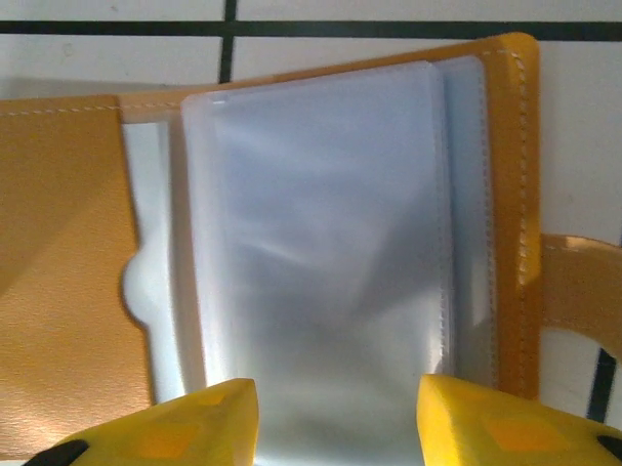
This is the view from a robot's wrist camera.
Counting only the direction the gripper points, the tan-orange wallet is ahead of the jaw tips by 1.0 inches.
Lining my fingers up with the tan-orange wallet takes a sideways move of 3.2 inches to the left.
